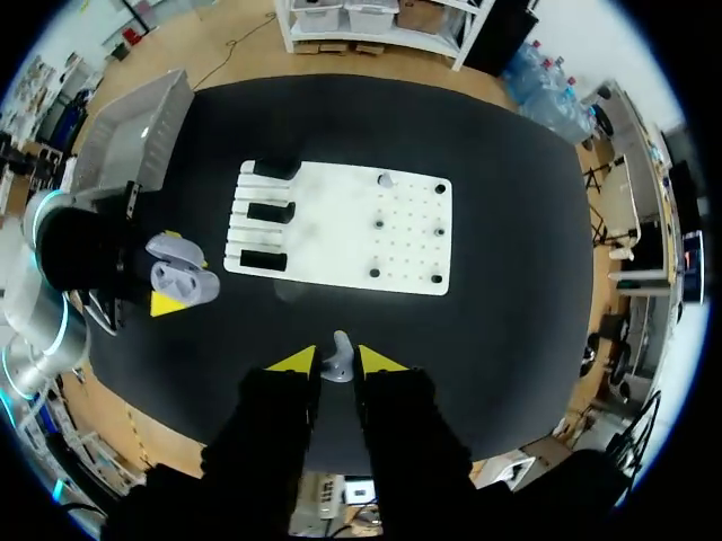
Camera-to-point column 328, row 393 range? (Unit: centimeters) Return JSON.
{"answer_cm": 29.2}
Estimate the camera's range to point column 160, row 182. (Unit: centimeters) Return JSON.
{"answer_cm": 30.0}
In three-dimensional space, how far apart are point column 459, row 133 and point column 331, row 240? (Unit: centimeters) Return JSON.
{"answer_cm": 26.5}
